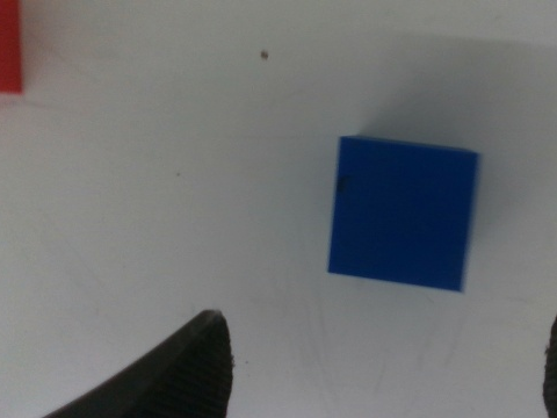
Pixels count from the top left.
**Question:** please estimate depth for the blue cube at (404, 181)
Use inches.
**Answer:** 7.2

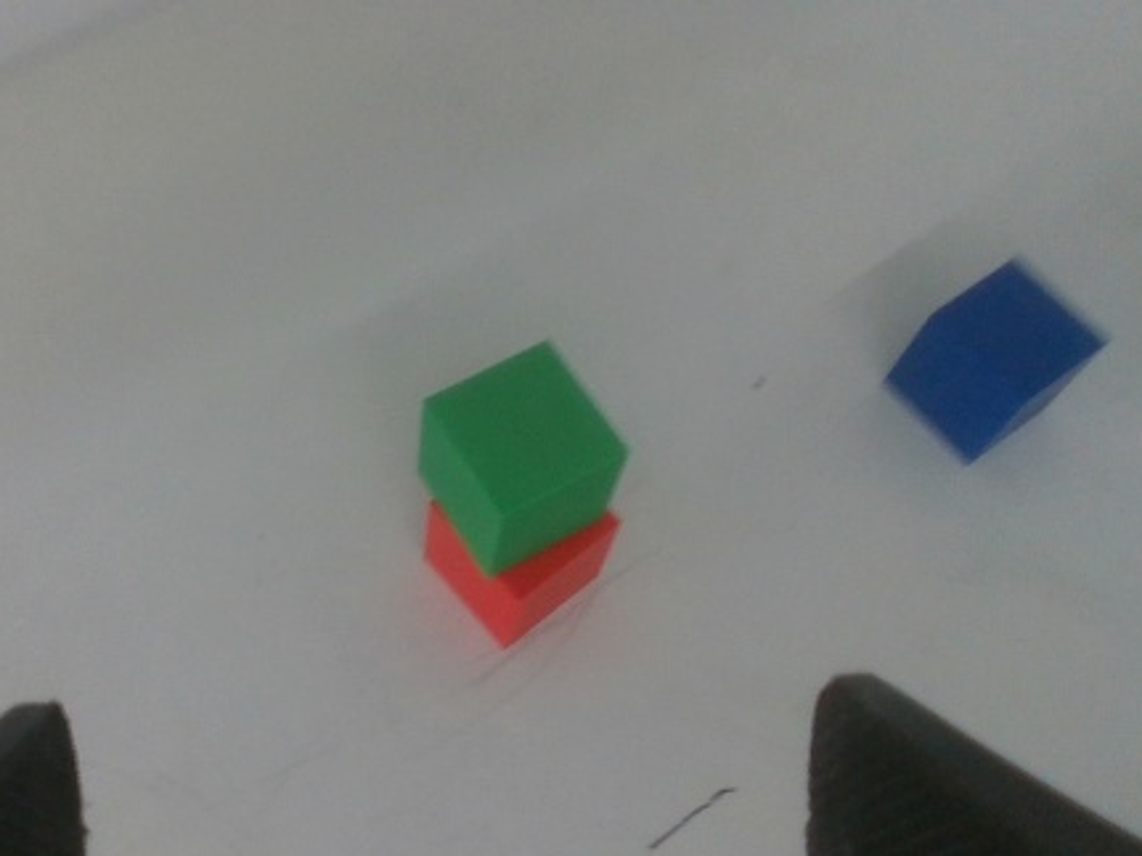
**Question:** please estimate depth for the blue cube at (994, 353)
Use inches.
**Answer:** 17.9

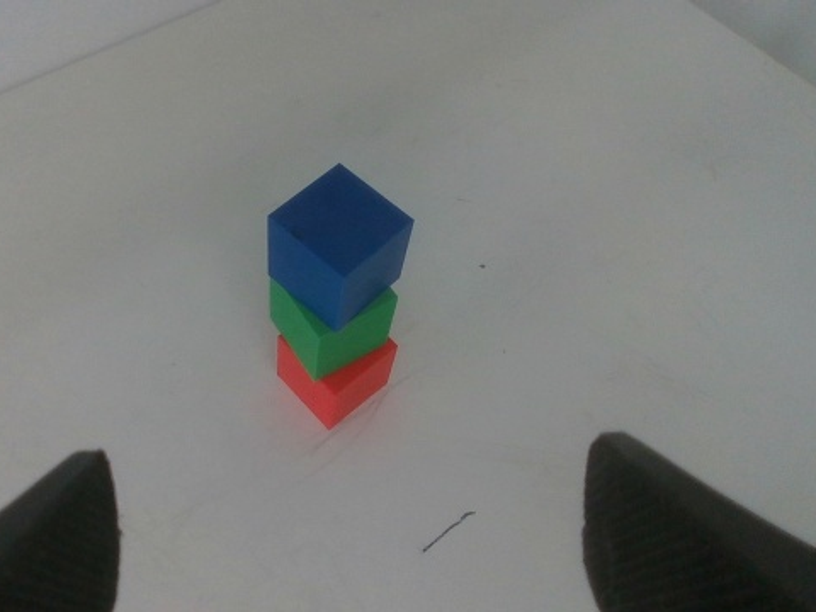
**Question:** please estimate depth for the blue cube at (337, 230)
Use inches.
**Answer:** 13.9

